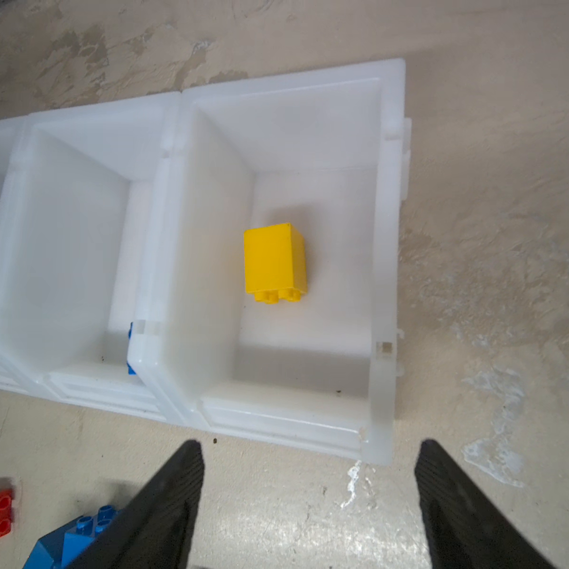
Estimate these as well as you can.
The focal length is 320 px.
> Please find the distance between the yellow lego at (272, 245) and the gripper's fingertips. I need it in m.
0.127 m.
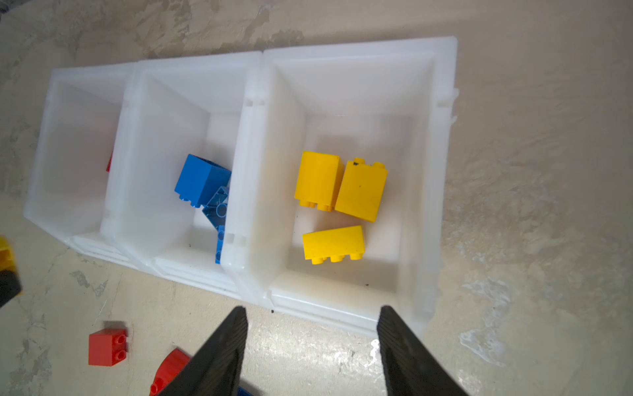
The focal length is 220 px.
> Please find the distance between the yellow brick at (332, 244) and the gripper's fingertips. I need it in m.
0.084 m.
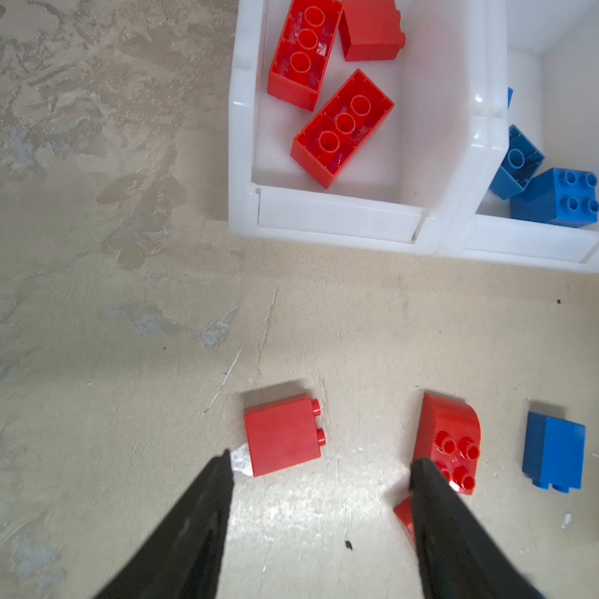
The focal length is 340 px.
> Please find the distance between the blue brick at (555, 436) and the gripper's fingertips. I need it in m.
0.205 m.
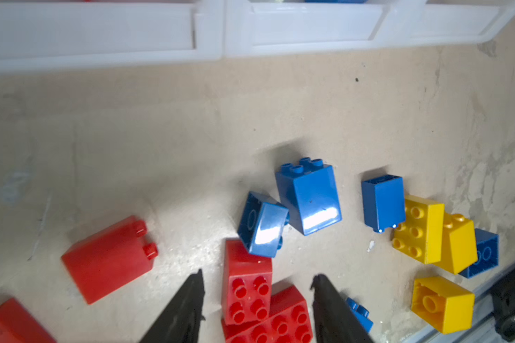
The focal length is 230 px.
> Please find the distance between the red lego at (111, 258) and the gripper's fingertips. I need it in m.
0.095 m.
